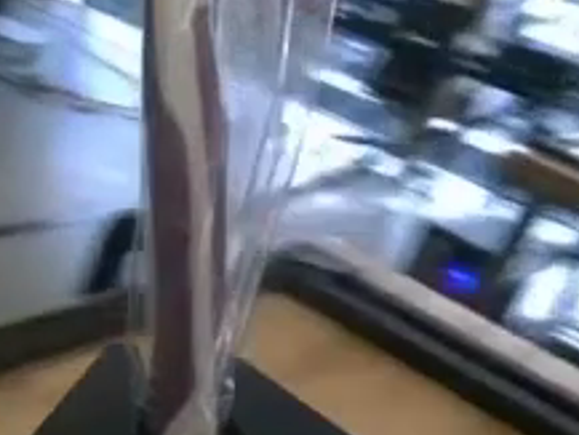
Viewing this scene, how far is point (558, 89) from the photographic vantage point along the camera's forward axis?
3.849 meters

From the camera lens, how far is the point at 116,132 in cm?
407.0

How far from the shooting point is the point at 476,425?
2.076 feet

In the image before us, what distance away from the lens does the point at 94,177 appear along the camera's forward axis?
3.398m

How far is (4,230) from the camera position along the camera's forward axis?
2658 millimetres

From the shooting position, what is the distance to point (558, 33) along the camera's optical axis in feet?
13.179

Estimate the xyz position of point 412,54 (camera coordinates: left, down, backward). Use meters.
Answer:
(-0.521, -0.729, -4.098)

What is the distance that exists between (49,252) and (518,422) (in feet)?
7.131

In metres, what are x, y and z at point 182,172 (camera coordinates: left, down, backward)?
(0.010, -0.004, -0.079)

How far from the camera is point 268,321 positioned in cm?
65.8

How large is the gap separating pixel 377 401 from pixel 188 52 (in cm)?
55.0

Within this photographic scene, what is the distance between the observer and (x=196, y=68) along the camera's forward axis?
8.0 centimetres

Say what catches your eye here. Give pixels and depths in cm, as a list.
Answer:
- loose wrapper [284, 33]: 8.7 cm

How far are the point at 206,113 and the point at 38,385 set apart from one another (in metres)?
0.414
